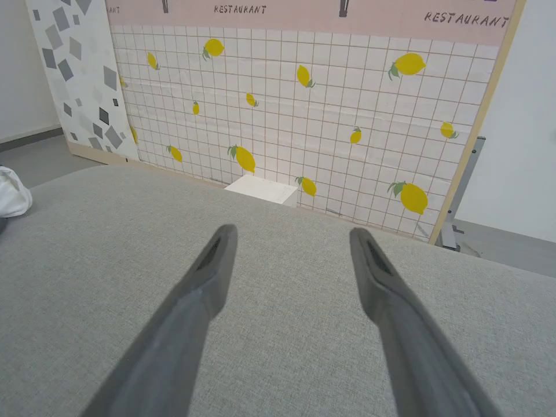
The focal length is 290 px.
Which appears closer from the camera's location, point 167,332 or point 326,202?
point 167,332

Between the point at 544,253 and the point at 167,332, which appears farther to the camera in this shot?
the point at 544,253

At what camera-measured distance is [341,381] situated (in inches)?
8.78

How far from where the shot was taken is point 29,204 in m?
0.415

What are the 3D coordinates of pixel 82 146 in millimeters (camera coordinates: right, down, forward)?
(-1030, -326, 1496)

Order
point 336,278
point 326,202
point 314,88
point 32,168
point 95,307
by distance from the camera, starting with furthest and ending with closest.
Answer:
point 32,168, point 326,202, point 314,88, point 336,278, point 95,307

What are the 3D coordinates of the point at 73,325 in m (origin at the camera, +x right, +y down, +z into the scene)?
(-0.185, 0.106, 0.257)

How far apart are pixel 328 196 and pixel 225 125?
1.495ft

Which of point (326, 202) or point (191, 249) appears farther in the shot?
point (326, 202)

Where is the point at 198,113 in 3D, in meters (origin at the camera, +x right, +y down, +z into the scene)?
(-0.301, -0.360, 1.079)

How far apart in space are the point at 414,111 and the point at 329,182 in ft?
1.088

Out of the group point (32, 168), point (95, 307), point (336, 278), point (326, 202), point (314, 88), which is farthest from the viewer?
point (32, 168)

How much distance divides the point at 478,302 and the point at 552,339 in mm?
67

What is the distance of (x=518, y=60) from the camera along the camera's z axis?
2.429 feet

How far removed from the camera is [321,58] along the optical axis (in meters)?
0.804

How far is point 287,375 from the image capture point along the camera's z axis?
22.6 centimetres

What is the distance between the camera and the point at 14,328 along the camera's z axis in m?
0.252

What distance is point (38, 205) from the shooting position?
442 millimetres

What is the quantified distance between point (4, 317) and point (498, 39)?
37.75 inches

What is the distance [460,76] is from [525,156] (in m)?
0.379

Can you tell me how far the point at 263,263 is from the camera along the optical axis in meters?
0.339

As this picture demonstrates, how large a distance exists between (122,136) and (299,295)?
133.5 cm

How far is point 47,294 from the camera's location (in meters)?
0.284
